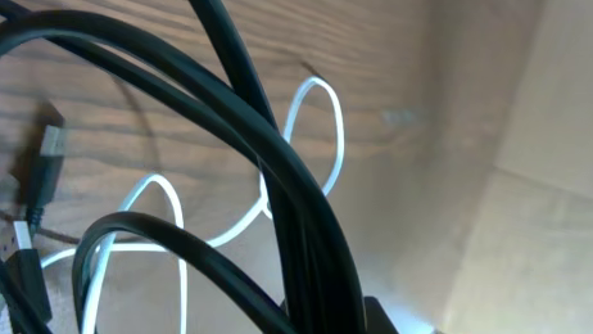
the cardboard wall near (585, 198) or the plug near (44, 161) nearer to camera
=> the plug
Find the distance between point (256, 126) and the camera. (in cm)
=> 7.4 cm
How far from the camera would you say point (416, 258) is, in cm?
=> 63.5 cm
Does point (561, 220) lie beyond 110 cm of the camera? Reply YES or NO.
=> NO
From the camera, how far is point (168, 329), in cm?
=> 27.6 cm
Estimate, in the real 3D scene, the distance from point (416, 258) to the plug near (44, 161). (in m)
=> 0.557 m
